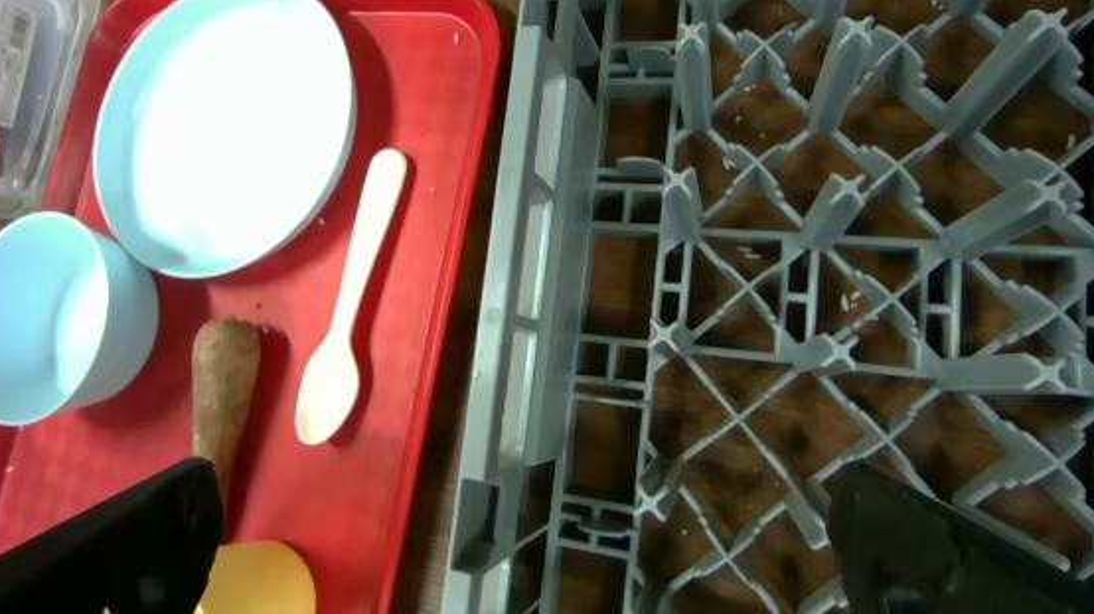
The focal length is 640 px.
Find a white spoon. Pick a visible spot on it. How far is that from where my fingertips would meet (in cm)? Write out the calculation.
Where the fingertips would meet: pixel (523, 492), depth ≈ 9.5 cm
White spoon: pixel (330, 374), depth ≈ 33.2 cm
Forward = object depth − fingertip depth = 33.2 − 9.5 = 23.7 cm
Right of the fingertips ≈ -10.0 cm
Down from the fingertips ≈ 2.6 cm
Total distance = √(forward² + right² + down²) = √(23.7² + (-10.0)² + 2.6²) = 25.9 cm
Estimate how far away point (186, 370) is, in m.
0.370
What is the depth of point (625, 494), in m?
0.282
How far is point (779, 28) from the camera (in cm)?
30.1
